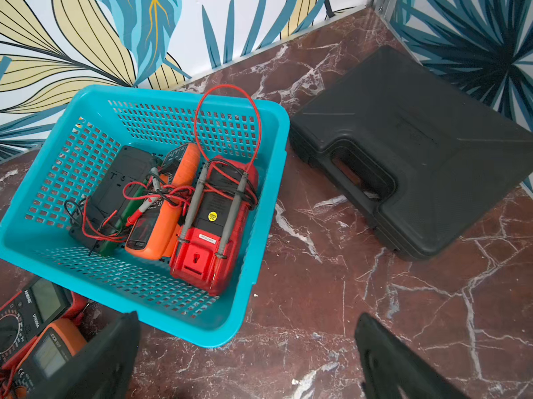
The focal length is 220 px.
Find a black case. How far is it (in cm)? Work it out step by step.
Pixel: (429, 147)
Opposite edges: (352, 202), (465, 93)
Size in the image = sqrt((465 - 352)^2 + (202 - 93)^2) = 157 px
True size ≈ 18.7 cm
Depth = focal length * true size / size in the image = 220 * 18.7 / 157 = 26.2 cm
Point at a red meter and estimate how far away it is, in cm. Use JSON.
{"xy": [203, 266], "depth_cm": 28.4}
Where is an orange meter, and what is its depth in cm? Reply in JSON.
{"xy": [152, 238], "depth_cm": 29.0}
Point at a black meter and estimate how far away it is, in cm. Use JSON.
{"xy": [45, 302], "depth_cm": 33.6}
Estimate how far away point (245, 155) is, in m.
0.366
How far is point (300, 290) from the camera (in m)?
0.303
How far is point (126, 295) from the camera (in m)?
0.244
